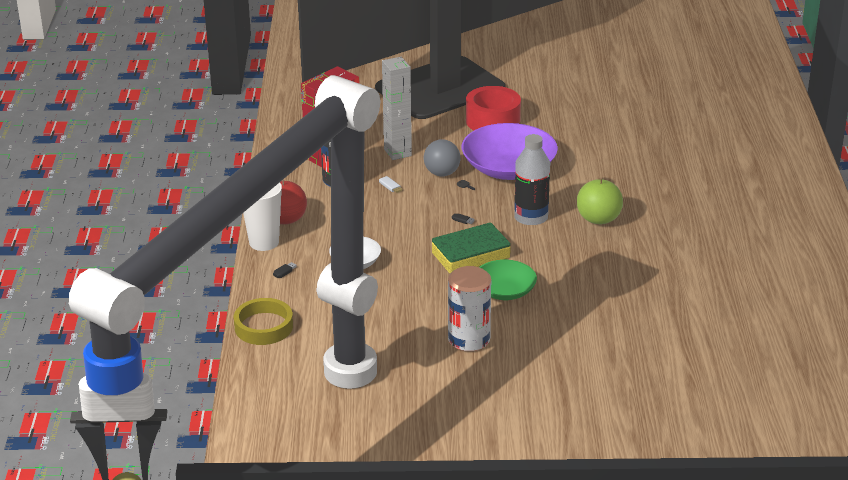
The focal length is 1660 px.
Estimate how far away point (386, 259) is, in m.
2.79
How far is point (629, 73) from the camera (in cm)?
332.4
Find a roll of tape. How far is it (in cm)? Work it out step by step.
Pixel: (492, 106)
Edges: (466, 108), (520, 108)
Apparent size = 520 - 466 = 54 px
Physical size ≈ 10.1 cm
Depth = focal length * physical size / apparent size = 1660 * 10.1 / 54 = 310.5 cm
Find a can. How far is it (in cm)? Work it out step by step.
Pixel: (469, 308)
Edges: (469, 266), (469, 351)
Apparent size = 351 - 266 = 85 px
Physical size ≈ 13.4 cm
Depth = focal length * physical size / apparent size = 1660 * 13.4 / 85 = 261.7 cm
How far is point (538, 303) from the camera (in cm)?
268.0
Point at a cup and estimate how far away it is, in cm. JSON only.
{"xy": [264, 220], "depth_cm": 277.0}
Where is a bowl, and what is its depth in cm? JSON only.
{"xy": [502, 148], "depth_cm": 306.8}
